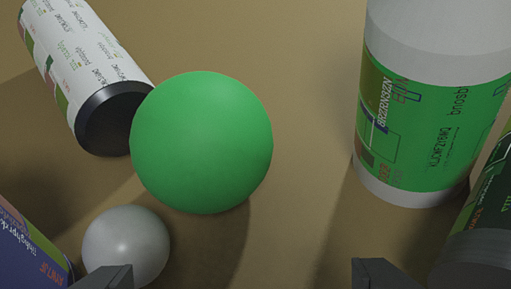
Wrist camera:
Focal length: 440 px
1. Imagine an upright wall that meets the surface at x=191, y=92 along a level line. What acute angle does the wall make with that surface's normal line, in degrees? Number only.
8
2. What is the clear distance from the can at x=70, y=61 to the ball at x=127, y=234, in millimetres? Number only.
47
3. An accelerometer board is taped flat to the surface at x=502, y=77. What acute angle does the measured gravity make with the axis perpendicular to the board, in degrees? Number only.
88
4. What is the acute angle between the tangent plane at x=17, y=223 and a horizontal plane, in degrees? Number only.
90
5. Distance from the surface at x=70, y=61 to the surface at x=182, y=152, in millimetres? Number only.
110
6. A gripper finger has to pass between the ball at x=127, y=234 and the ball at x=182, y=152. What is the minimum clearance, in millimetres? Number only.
6
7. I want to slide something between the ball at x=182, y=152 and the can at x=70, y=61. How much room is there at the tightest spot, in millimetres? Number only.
13
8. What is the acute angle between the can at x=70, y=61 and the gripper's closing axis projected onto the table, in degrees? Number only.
56
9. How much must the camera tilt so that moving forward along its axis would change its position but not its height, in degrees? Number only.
50
